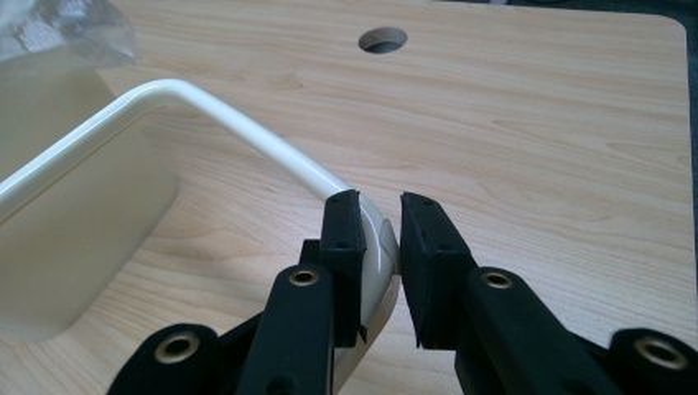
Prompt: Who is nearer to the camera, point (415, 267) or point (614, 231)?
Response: point (415, 267)

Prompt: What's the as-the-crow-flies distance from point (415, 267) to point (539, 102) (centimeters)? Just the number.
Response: 25.1

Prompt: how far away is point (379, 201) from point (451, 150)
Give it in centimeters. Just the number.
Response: 6.8

